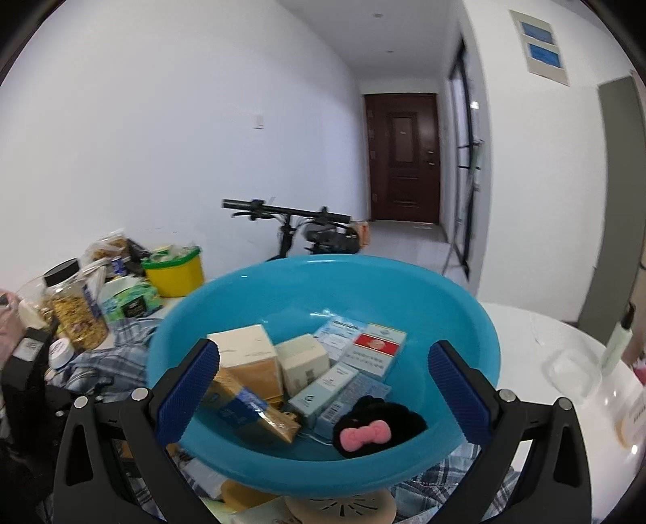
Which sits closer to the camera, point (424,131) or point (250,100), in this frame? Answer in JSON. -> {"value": "point (250,100)"}
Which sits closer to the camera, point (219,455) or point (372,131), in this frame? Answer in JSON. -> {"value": "point (219,455)"}
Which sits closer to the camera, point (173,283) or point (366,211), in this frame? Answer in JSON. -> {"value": "point (173,283)"}
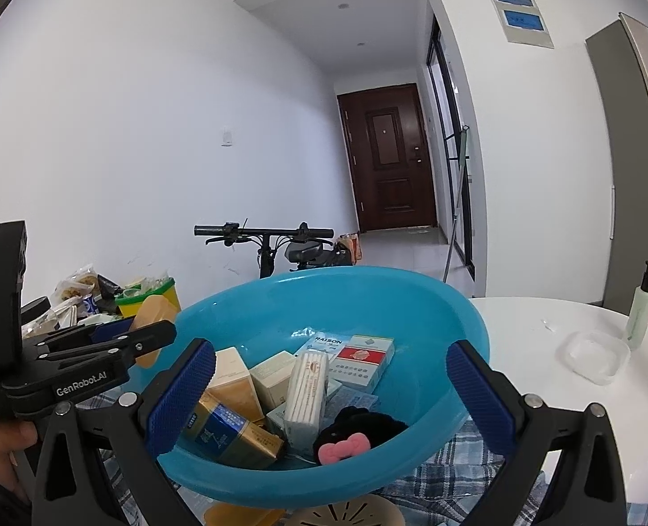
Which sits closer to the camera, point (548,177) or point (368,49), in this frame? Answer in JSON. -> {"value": "point (548,177)"}
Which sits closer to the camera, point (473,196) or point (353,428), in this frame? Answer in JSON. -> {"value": "point (353,428)"}
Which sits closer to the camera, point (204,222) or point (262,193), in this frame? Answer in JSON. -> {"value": "point (204,222)"}
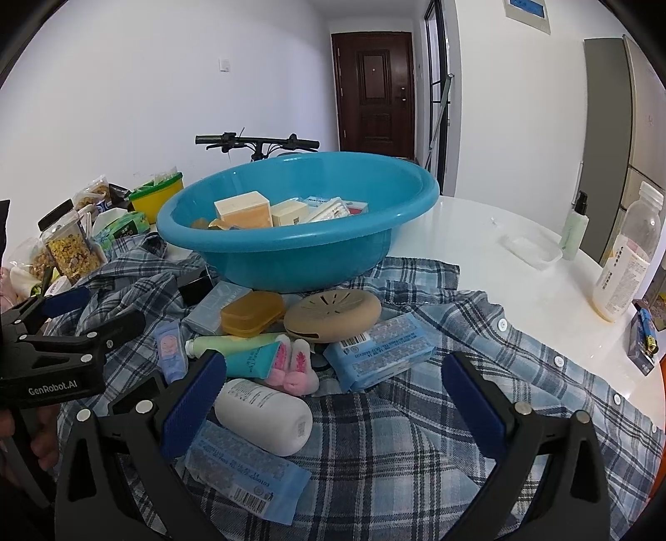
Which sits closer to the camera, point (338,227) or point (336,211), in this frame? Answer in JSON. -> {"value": "point (338,227)"}
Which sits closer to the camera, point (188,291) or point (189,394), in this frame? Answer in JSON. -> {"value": "point (189,394)"}
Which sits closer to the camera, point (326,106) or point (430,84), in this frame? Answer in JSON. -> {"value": "point (430,84)"}
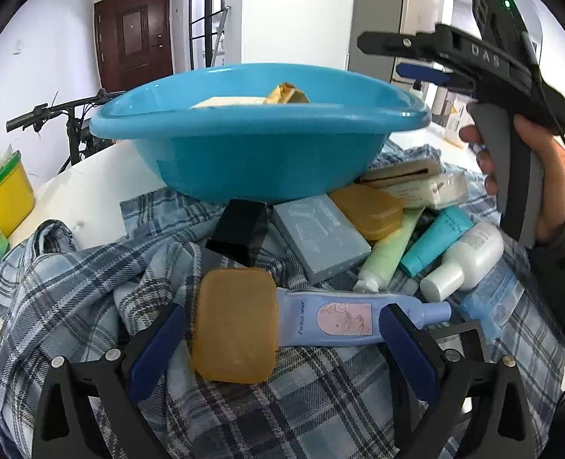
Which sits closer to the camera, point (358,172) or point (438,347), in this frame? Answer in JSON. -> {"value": "point (438,347)"}
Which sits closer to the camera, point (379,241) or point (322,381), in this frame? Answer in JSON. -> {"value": "point (322,381)"}
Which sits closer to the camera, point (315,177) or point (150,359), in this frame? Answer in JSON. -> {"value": "point (150,359)"}
